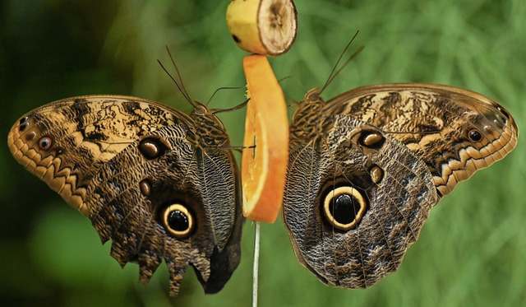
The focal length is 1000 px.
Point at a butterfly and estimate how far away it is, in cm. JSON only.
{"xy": [142, 179], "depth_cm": 42.1}
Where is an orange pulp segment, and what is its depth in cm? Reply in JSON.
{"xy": [264, 141], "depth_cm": 33.9}
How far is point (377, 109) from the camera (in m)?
0.419
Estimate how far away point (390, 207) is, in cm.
42.2
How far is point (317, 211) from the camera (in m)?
0.416
